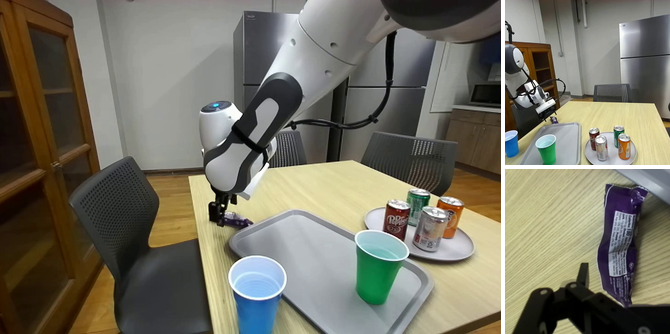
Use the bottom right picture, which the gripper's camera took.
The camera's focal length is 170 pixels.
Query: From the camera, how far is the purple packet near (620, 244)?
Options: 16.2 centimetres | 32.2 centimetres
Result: 16.2 centimetres
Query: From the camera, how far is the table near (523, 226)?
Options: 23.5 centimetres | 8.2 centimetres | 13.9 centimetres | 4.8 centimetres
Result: 23.5 centimetres
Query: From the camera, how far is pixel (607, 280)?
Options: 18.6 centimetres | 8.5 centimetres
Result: 18.6 centimetres
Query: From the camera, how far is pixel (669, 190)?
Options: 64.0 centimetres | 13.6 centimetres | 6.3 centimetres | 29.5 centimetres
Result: 13.6 centimetres
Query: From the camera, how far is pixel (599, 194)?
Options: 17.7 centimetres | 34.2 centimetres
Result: 17.7 centimetres
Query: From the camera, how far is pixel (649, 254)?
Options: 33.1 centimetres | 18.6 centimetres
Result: 18.6 centimetres
